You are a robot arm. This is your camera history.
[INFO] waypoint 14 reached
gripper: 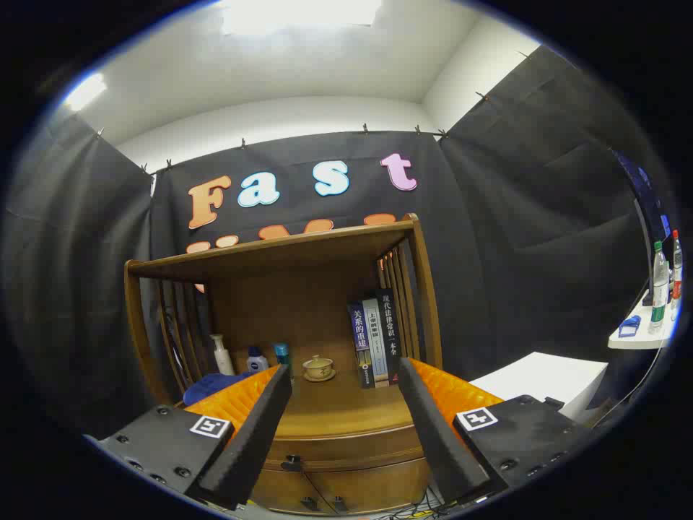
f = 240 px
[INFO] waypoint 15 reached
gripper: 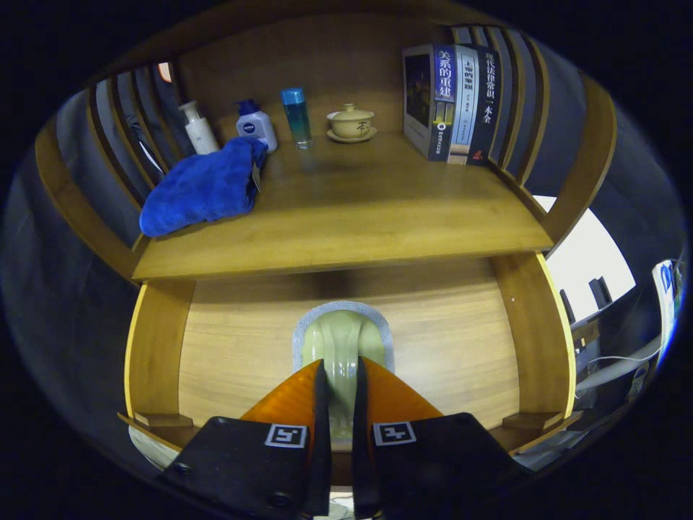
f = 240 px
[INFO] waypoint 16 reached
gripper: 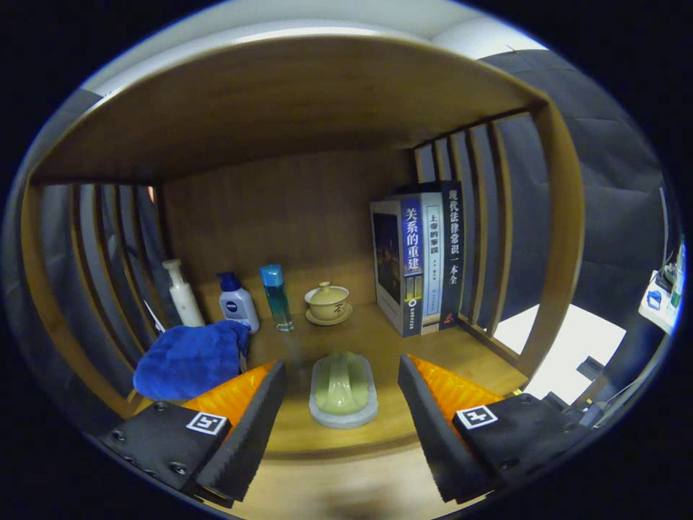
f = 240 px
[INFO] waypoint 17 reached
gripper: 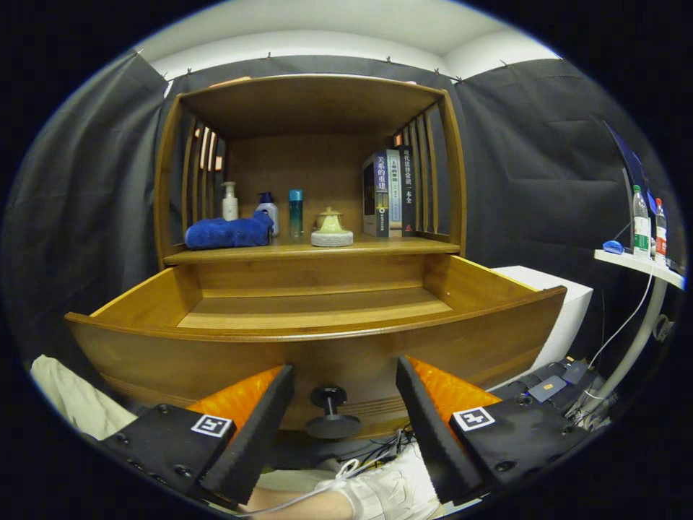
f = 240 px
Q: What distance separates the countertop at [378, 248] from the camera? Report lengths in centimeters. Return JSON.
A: {"estimate_cm": 39}
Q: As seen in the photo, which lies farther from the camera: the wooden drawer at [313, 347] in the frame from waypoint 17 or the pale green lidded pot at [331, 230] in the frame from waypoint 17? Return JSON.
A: {"estimate": "pale green lidded pot"}
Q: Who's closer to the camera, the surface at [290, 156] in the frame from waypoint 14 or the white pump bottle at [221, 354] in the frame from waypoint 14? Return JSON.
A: {"estimate": "white pump bottle at [221, 354] in the frame from waypoint 14"}
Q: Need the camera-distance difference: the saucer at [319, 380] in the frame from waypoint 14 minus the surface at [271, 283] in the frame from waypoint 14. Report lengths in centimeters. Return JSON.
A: {"estimate_cm": -12}
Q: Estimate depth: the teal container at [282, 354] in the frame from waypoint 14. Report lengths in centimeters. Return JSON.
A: {"estimate_cm": 59}
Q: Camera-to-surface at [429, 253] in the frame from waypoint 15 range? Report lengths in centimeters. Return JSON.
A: {"estimate_cm": 22}
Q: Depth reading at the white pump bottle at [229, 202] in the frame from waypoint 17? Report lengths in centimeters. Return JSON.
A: {"estimate_cm": 59}
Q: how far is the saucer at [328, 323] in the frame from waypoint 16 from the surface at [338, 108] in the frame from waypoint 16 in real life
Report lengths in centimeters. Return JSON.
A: {"estimate_cm": 40}
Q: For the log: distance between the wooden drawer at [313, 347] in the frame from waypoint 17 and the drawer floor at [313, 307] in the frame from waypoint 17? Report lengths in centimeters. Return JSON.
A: {"estimate_cm": 31}
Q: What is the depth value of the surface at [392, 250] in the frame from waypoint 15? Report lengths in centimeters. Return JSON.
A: {"estimate_cm": 22}
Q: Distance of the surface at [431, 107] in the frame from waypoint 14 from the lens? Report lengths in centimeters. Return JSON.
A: {"estimate_cm": 166}
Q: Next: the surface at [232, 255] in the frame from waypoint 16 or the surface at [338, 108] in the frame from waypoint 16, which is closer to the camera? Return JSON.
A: {"estimate": "surface at [338, 108] in the frame from waypoint 16"}
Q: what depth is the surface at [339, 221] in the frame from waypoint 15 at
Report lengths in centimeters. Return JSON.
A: {"estimate_cm": 25}
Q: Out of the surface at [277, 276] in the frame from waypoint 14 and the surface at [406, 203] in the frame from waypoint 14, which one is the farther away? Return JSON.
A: {"estimate": "surface at [406, 203] in the frame from waypoint 14"}
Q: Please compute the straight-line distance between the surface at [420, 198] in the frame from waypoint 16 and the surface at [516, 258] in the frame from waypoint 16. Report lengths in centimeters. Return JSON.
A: {"estimate_cm": 17}
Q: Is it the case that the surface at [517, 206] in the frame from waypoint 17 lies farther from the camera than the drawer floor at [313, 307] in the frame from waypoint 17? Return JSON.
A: {"estimate": true}
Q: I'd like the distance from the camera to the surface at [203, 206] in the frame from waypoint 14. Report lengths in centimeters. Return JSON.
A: {"estimate_cm": 112}
